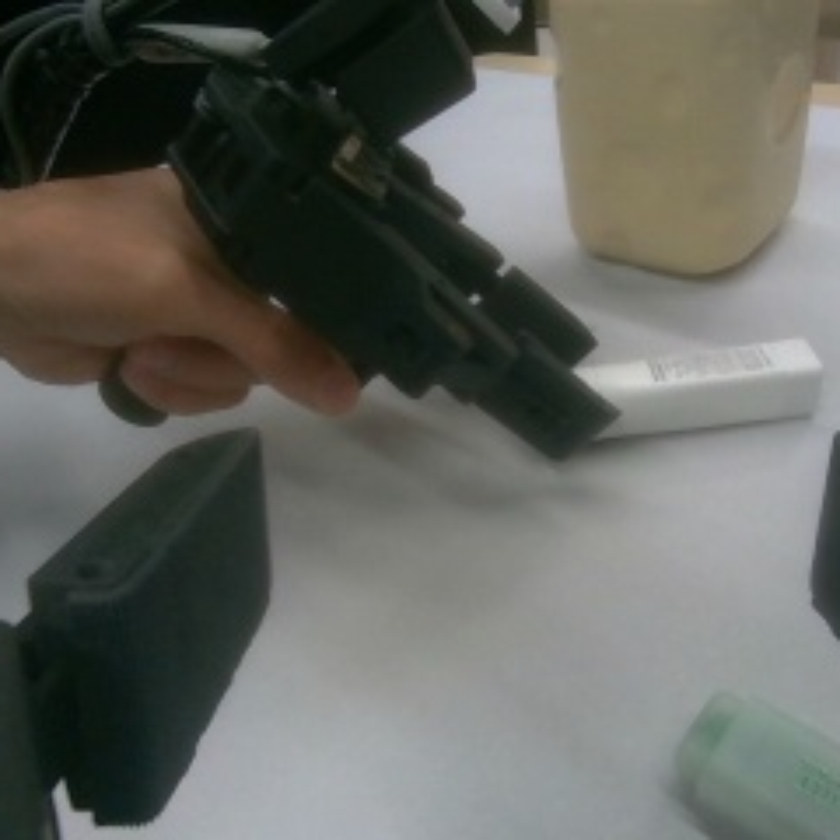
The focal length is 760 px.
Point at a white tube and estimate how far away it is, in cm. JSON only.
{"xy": [754, 383], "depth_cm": 23.9}
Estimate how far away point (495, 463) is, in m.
0.255
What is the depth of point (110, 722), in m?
0.065
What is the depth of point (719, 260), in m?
0.308
